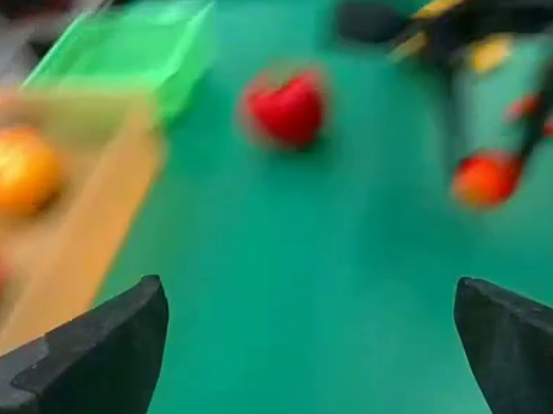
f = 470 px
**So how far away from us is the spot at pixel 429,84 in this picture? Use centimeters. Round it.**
The spot at pixel 429,84 appears at a camera distance of 41 cm.

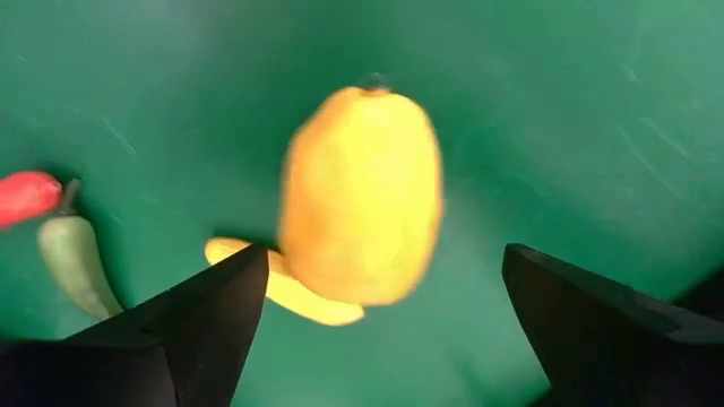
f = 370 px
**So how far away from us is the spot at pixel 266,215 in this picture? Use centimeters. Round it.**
The spot at pixel 266,215 appears at a camera distance of 14 cm.

